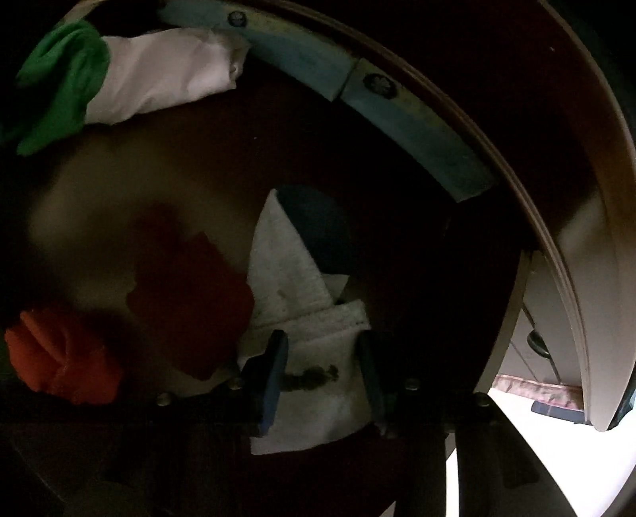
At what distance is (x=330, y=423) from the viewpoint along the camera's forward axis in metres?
0.110

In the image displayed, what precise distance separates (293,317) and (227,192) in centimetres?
7.5

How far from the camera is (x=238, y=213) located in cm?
12.1

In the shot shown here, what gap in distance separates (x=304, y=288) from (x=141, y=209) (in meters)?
0.100

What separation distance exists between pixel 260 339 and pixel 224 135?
11.8 centimetres

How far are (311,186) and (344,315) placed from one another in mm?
74

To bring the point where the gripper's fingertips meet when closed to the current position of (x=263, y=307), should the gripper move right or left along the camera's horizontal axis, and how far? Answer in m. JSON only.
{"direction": "left", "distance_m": 0.029}

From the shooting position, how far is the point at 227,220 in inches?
4.68

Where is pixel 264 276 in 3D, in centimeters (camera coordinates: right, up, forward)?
(-2.8, -0.1, 11.8)

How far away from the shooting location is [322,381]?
11.0 centimetres

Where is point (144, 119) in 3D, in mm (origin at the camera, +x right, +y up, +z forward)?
(-115, 101, 104)

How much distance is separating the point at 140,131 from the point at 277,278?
133mm

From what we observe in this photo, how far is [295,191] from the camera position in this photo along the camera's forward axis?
129 millimetres

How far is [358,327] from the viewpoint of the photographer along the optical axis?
4.54 inches

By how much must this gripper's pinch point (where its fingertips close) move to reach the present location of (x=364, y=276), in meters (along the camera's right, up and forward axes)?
(0.024, 0.035, 0.010)

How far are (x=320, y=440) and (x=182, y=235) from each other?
13.1 cm

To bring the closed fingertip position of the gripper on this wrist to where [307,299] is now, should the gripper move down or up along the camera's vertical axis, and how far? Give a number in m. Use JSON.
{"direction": "up", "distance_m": 0.024}

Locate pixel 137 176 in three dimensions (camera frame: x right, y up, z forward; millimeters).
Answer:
(-105, 57, 103)

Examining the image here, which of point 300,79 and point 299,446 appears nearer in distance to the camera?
point 299,446

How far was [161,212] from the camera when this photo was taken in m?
0.108

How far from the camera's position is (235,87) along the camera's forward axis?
12.2cm

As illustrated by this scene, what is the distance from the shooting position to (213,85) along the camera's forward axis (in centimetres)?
11.3

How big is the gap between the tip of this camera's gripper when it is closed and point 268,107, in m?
0.150
